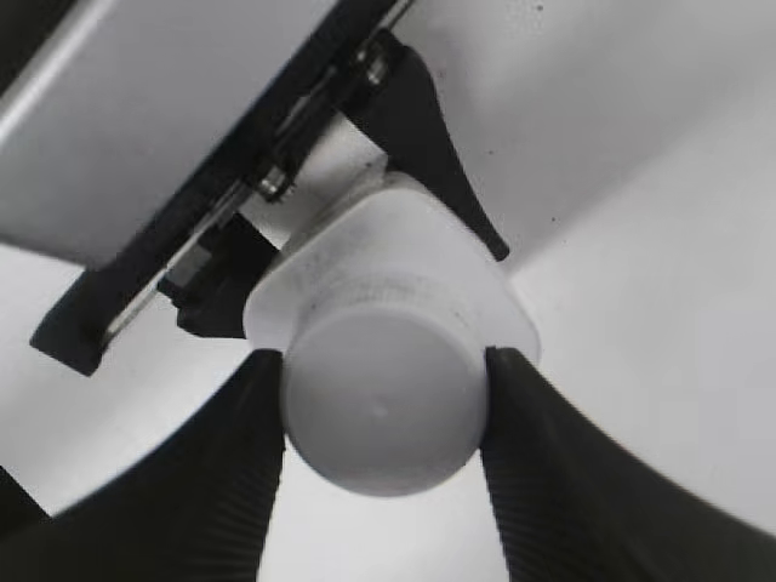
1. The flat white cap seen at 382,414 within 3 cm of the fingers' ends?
Yes
